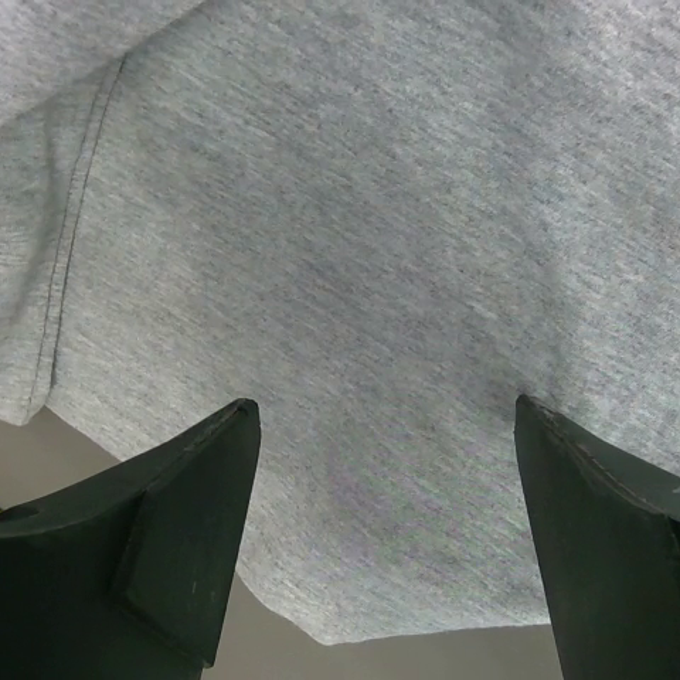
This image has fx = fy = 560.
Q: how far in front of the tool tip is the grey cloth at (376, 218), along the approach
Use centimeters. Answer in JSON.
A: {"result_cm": 3.0}
